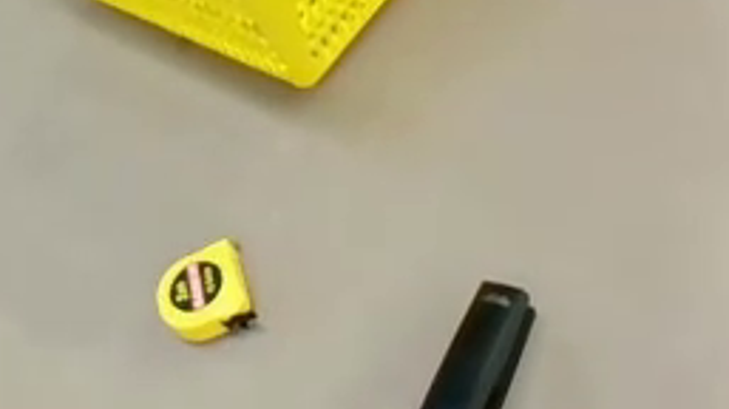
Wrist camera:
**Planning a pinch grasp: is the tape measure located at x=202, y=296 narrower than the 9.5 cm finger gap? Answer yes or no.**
Yes.

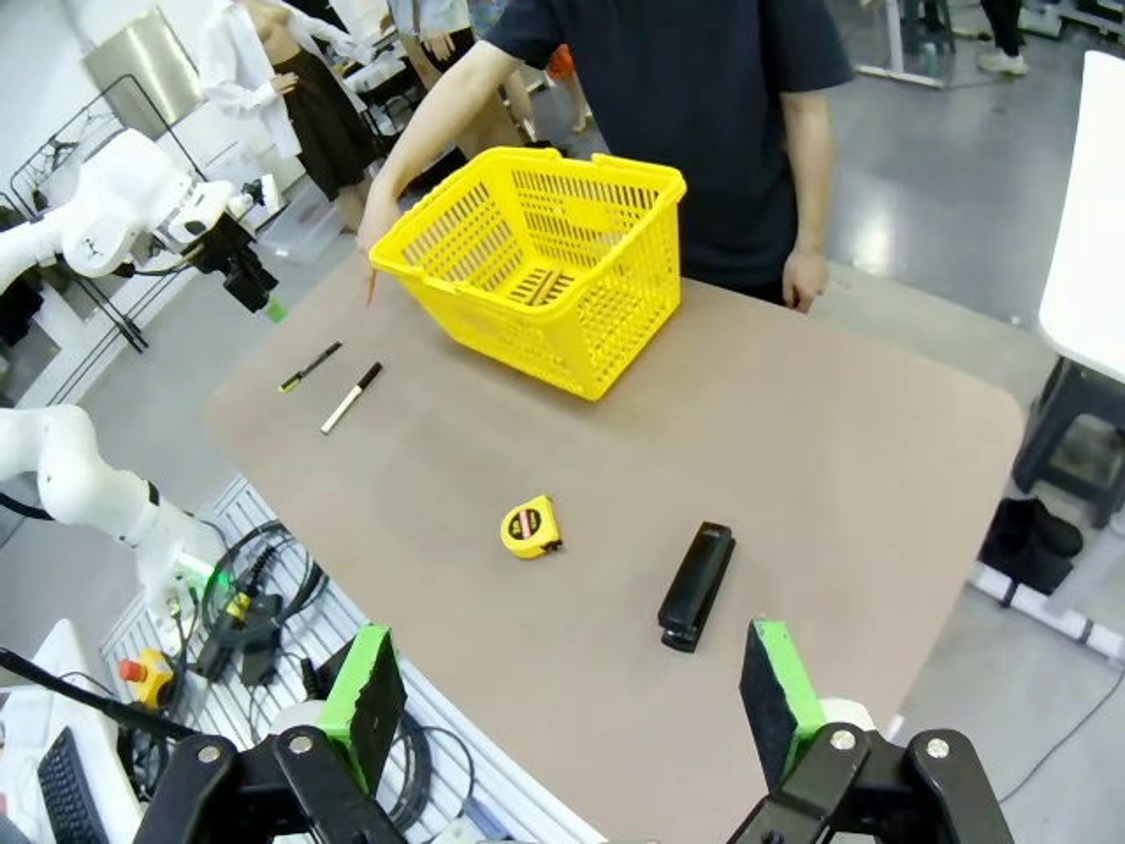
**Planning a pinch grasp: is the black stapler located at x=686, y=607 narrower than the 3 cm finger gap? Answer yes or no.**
No.

